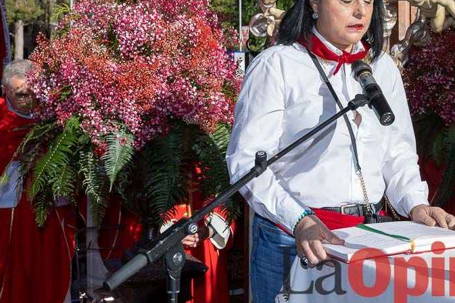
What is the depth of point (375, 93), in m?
2.02
